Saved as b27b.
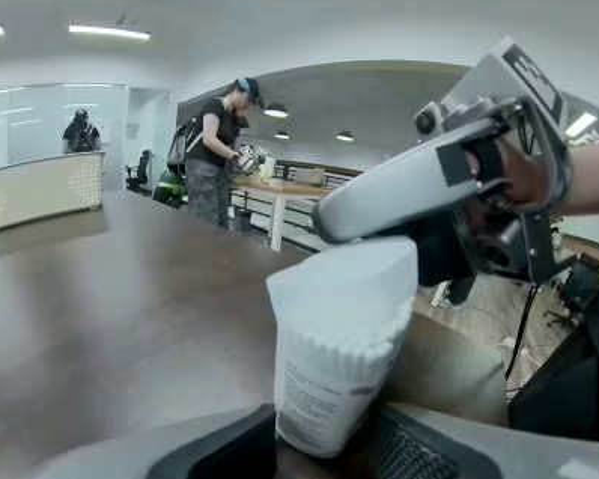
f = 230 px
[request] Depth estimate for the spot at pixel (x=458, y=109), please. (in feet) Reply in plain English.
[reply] The spot at pixel (x=458, y=109) lies at roughly 0.4 ft from the camera.
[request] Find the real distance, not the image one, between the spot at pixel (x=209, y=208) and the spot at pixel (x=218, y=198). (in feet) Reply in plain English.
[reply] The spot at pixel (x=218, y=198) lies at a distance from the spot at pixel (x=209, y=208) of about 0.3 ft.
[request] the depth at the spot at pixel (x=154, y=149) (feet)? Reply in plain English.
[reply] The camera sees the spot at pixel (x=154, y=149) at a depth of 16.0 ft.
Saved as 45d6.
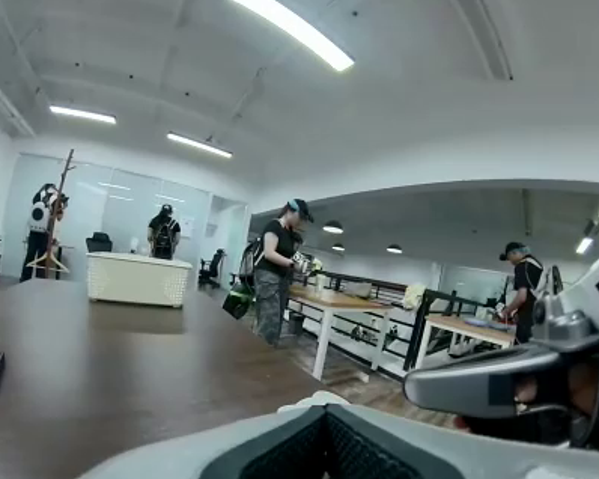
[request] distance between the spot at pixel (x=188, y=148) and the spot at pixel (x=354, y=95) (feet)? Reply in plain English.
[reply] The straight-line distance between the spot at pixel (x=188, y=148) and the spot at pixel (x=354, y=95) is 11.6 ft.
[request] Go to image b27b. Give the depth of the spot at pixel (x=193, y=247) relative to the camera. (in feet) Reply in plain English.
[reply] Looking through the camera, the spot at pixel (x=193, y=247) is about 1.1 ft away.
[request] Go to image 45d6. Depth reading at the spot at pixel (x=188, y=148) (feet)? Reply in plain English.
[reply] The picture puts the spot at pixel (x=188, y=148) at a depth of 15.9 ft.
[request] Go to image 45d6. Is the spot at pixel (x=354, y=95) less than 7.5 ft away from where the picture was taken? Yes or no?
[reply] no
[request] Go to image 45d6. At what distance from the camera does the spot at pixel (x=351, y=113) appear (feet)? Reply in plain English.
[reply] Seen from the camera, the spot at pixel (x=351, y=113) lies at a depth of 11.6 ft.
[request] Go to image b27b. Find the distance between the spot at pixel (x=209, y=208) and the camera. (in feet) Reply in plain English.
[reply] The distance from the camera to the spot at pixel (x=209, y=208) comes out to 5.5 ft.
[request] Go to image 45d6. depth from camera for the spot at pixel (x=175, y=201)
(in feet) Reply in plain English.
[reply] The spot at pixel (x=175, y=201) has a depth from the camera of 15.4 ft.
